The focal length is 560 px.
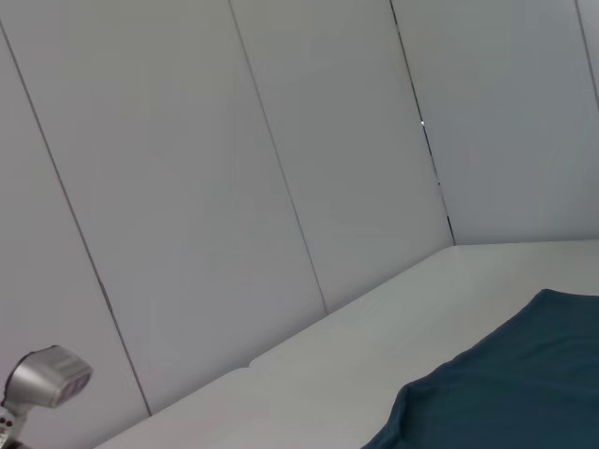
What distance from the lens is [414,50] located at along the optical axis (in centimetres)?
125.5

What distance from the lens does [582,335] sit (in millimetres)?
725

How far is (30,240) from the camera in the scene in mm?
843

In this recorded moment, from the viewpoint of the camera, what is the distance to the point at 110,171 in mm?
908

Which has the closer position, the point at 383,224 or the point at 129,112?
the point at 129,112

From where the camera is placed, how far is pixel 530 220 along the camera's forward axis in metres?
1.16

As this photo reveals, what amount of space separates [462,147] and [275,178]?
435mm

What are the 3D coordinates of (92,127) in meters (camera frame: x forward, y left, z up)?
(0.891, 0.331, 0.154)

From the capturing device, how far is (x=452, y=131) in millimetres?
1245

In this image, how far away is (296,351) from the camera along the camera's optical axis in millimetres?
996

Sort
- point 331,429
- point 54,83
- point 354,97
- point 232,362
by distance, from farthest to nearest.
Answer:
1. point 354,97
2. point 232,362
3. point 54,83
4. point 331,429

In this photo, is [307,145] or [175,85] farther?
[307,145]

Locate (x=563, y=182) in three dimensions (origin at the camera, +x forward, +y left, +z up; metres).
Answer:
(1.073, -0.486, 0.082)

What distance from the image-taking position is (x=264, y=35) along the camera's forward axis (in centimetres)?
106.7

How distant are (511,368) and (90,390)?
2.045 feet

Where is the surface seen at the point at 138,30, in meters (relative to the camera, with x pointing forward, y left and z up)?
(0.932, 0.272, 0.320)

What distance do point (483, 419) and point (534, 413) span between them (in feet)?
0.17

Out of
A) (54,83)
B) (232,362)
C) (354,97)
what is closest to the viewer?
(54,83)

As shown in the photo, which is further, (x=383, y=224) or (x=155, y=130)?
(x=383, y=224)

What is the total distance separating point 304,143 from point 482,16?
41.4 centimetres

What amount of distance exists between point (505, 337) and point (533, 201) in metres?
0.45

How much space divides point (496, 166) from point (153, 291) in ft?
2.39

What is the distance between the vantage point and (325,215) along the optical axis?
1.15 metres
